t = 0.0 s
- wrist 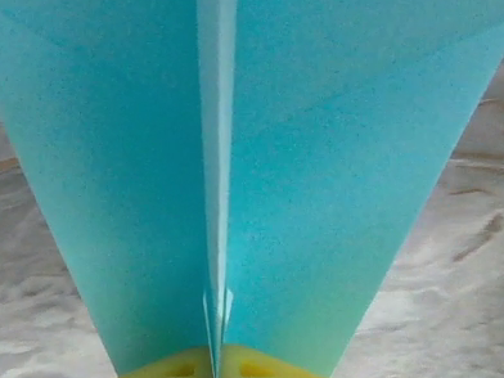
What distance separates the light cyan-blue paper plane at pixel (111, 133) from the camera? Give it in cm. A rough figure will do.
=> 7 centimetres or so.
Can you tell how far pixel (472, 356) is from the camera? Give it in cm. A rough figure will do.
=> Estimated at 18 centimetres.
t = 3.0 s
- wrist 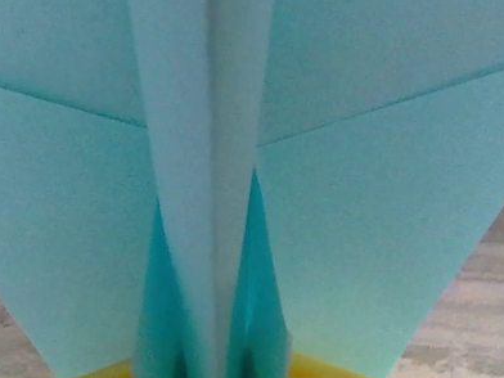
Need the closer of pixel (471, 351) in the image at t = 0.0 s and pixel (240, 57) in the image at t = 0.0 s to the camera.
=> Closer: pixel (240, 57) in the image at t = 0.0 s
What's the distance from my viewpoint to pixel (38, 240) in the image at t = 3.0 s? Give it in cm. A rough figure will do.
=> 8 centimetres from the camera.
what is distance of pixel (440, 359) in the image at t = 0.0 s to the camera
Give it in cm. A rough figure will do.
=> About 18 centimetres from the camera.
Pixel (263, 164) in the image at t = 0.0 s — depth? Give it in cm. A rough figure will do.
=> I'd say 7 centimetres.
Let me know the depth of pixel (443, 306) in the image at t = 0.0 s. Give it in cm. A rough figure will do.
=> 17 centimetres from the camera.
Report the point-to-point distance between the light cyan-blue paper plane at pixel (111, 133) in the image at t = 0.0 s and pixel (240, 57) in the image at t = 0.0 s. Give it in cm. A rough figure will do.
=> It's about 2 centimetres.
